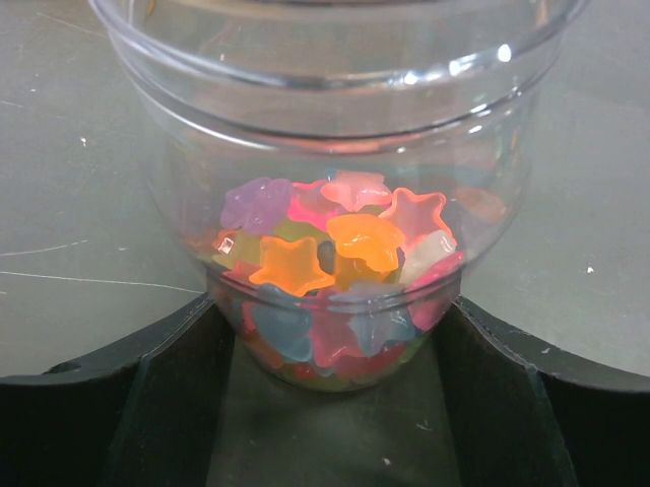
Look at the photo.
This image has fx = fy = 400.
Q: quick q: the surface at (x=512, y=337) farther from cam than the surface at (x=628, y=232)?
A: nope
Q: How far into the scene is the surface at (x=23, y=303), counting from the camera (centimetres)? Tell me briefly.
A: Roughly 15 cm from the viewpoint.
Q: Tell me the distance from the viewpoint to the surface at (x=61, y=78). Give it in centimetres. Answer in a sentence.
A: It's 22 cm away.
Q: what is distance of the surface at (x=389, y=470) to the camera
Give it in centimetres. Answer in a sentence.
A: Its depth is about 13 cm.
